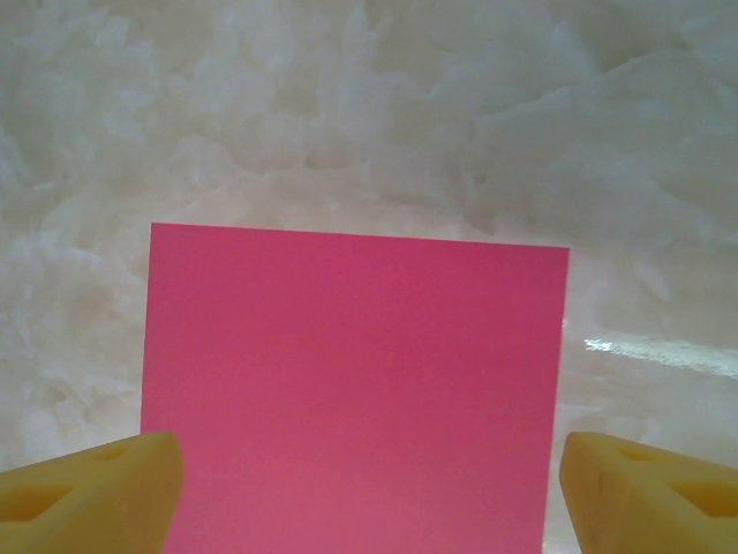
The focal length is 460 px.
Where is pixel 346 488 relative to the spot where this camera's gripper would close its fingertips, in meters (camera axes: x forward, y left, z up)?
(0.103, 0.011, -0.055)

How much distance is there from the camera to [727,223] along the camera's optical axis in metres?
0.167

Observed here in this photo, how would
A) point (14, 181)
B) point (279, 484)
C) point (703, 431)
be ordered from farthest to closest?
1. point (14, 181)
2. point (279, 484)
3. point (703, 431)

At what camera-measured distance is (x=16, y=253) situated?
225mm

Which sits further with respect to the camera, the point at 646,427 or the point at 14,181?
the point at 14,181

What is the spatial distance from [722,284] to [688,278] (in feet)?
0.038

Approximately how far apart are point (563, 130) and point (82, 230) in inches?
8.72

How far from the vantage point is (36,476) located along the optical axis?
7.1 cm

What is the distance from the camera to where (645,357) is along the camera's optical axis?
6.82 inches

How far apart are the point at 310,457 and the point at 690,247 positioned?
0.175 metres

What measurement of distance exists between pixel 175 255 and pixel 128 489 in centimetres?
15.0

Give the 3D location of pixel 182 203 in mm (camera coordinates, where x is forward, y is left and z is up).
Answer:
(207, 86, 36)

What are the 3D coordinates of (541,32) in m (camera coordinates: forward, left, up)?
(0.177, -0.068, 0.098)

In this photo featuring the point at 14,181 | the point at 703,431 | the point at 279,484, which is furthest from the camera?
the point at 14,181

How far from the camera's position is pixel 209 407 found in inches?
8.17

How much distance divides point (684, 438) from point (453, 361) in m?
0.091

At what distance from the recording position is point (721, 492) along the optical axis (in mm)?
69

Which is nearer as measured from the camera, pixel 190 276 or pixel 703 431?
pixel 703 431

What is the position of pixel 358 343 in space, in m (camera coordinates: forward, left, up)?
(0.194, 0.005, -0.026)

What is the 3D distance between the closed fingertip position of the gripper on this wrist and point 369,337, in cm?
10.0

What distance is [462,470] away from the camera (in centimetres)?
18.7

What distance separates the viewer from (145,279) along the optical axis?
21.2cm

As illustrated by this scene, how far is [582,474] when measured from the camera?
8.4 cm

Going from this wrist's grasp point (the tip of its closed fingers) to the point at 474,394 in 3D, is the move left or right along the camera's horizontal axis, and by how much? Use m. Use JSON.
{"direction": "right", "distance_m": 0.042}

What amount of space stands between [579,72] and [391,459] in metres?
0.174

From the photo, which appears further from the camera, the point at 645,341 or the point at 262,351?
the point at 262,351

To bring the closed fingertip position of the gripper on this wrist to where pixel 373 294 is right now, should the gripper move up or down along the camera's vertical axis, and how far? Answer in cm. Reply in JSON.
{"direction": "up", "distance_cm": 3.0}
